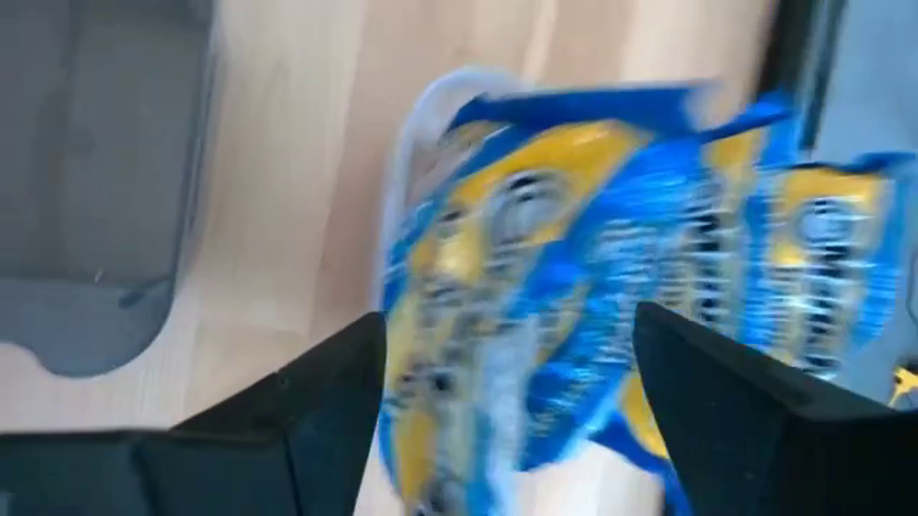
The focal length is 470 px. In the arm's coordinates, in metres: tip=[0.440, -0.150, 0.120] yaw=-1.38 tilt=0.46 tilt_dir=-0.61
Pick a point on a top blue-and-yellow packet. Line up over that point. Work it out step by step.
Top blue-and-yellow packet: pixel (474, 330)
Where the gripper would land: (475, 325)
Gap right in the image ≈ 0.001 m
Gap up in the image ≈ -0.002 m
Image right, in the arm's axes = (cos(yaw), sin(yaw)) = (cos(-1.38), sin(-1.38)) = (0.190, -0.982)
Image up, in the arm's axes = (-sin(yaw), cos(yaw)) = (0.982, 0.190)
Move = gap right · image right + gap up · image up = 0.001 · (0.190, -0.982) + (-0.002) · (0.982, 0.190) = (-0.002, -0.001) m
New position = tip + move = (0.440, -0.150) + (-0.002, -0.001) = (0.438, -0.151) m
Distance to move = √((-0.002)² + (-0.001)²) = 0.002 m
Already lined up (within 0.02 m)? 0.002 < 0.02, so yes
